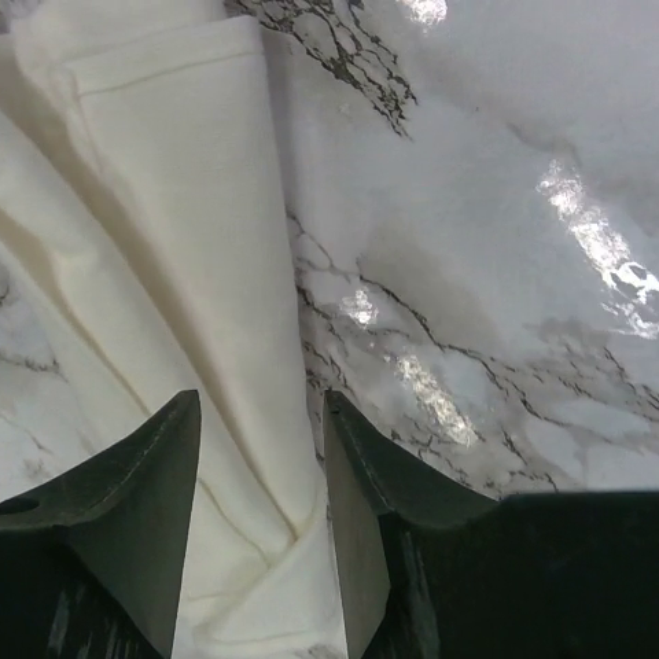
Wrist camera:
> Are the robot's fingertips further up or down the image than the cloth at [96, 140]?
Down
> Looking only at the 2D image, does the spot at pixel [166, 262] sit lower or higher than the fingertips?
Higher
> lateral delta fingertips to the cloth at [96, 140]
Left 5.0cm
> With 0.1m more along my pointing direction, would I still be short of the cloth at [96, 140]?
Nope
